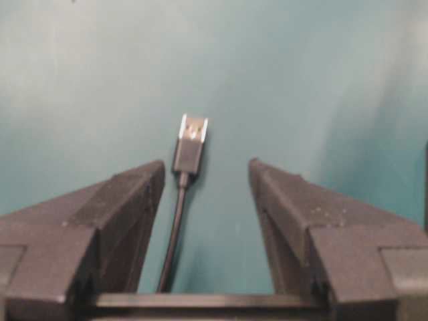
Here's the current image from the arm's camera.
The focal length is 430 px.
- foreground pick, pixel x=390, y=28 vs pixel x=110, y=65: pixel x=110, y=65
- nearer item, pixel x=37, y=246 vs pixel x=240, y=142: pixel x=37, y=246
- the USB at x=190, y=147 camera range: 0.170 meters
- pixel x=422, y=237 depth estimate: 0.080 meters
